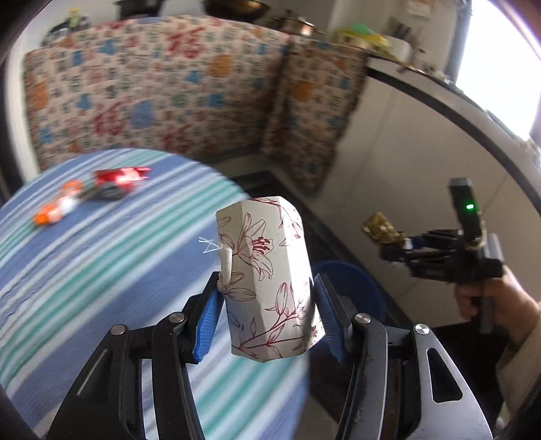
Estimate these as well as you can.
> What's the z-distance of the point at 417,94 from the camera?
Approximately 405 mm
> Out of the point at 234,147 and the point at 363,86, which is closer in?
The point at 363,86
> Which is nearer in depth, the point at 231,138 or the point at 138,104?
The point at 138,104
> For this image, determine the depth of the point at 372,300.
Approximately 527 mm
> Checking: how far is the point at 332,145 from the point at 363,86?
Approximately 259 mm
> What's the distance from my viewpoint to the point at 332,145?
Approximately 715 mm
